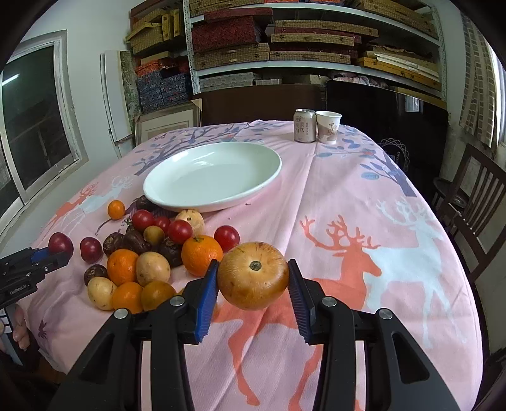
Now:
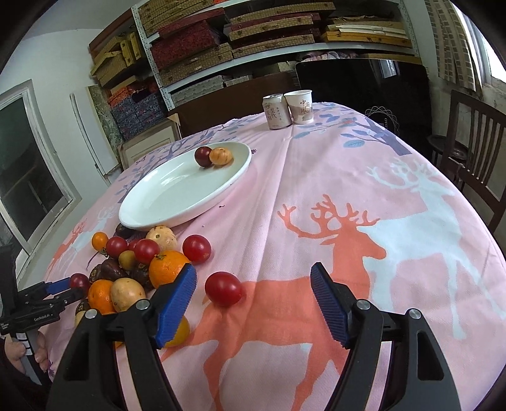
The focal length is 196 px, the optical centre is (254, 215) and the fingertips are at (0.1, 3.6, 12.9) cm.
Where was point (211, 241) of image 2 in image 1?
[239, 233]
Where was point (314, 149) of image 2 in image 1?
[335, 172]
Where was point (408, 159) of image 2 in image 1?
[412, 201]
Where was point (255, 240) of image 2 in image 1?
[279, 241]
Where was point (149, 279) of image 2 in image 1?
[179, 257]
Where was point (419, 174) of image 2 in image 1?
[418, 216]
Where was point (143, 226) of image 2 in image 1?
[169, 206]
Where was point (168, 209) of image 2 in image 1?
[196, 194]
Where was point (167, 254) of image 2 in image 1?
[203, 237]
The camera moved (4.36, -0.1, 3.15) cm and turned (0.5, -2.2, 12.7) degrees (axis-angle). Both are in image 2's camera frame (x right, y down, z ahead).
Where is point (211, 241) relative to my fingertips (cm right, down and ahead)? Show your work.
In image 1: (239, 233)
Lens distortion: small
With the camera's turn undone = (239, 233) rotated by (-0.5, 2.2, -12.7) degrees = (251, 237)
Shift in x = 251 - 211 = 40 px
Pixels from centre = 251 - 254 = -3 px
Depth = (focal length * move right - pixels from centre * move ahead) / shift = (196 * 4.36 - (-3) * 3.15) / 40 = (854.56 - (-9.45)) / 40 = 864.01 / 40 = 21.6 cm
Right of the camera: about -4.9 cm
Down from the camera: about 2.9 cm
From the fingertips = (right, down, depth) - fingertips = (-4.9, 2.9, 21.6) - (0.1, 3.6, 12.9) = (-5.0, -0.7, 8.7) cm
Between the fingers? no
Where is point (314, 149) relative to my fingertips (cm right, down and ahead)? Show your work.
In image 1: (335, 172)
Lens distortion: too large to triangulate
Estimated depth: about 30.4 cm
Right of the camera: about 10.1 cm
Down from the camera: about -11.1 cm
From the fingertips = (right, down, depth) - fingertips = (10.1, -11.1, 30.4) - (0.1, 3.6, 12.9) = (10.0, -14.7, 17.5) cm
Between the fingers? no
